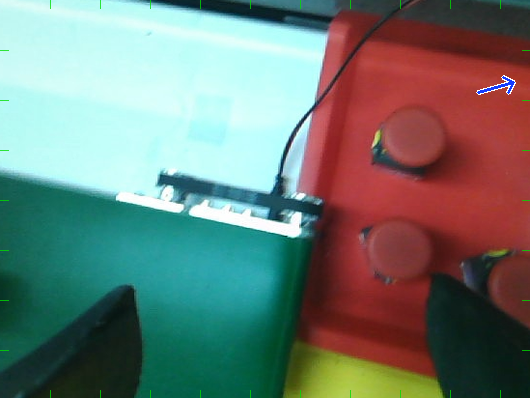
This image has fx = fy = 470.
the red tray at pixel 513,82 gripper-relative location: 17 cm to the right, 2 cm up and 26 cm forward
